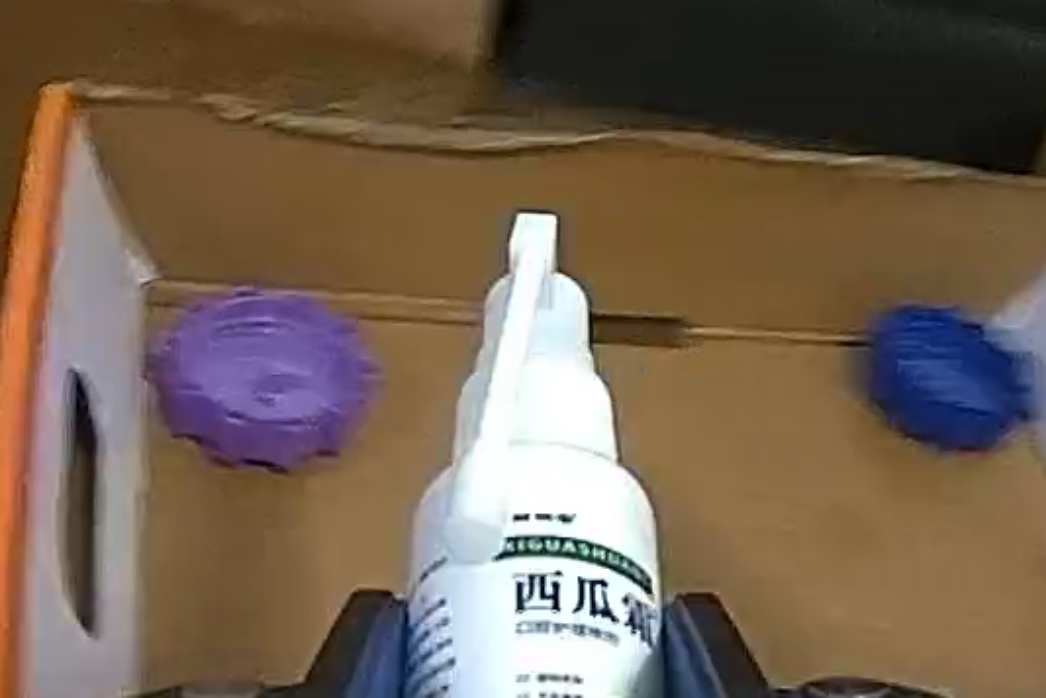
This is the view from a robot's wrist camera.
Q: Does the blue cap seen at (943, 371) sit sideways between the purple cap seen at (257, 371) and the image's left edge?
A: no
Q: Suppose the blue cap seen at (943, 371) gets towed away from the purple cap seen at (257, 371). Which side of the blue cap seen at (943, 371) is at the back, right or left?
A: left
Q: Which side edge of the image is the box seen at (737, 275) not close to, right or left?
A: left
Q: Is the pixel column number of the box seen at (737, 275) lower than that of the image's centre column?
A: no
